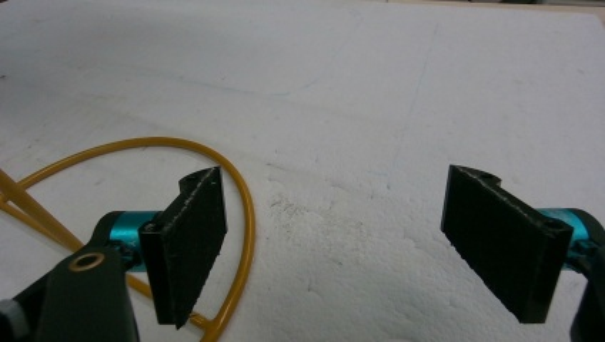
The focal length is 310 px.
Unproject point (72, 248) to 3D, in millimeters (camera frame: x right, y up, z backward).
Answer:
(-107, -36, -143)

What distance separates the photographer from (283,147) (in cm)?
18.4

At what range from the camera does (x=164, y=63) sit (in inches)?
10.99

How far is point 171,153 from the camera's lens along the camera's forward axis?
18.8 cm

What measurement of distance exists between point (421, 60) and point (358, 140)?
0.109 m

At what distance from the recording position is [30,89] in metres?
0.268

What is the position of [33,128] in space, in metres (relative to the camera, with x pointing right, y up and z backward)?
(-0.195, 0.030, -0.223)

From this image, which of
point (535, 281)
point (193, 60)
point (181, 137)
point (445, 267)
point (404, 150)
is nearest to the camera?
point (535, 281)

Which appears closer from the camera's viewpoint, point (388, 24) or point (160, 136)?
point (160, 136)

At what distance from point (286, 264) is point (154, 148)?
0.384ft

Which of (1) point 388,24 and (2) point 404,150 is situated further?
(1) point 388,24

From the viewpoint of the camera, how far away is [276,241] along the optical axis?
14.0 centimetres

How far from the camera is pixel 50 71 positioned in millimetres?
290

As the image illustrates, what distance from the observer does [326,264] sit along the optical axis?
0.426 feet

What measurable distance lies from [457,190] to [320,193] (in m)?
0.075

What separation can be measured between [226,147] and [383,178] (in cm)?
9.4

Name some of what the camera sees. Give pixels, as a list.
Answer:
- base ring (247,214)

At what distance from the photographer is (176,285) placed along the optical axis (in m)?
0.068
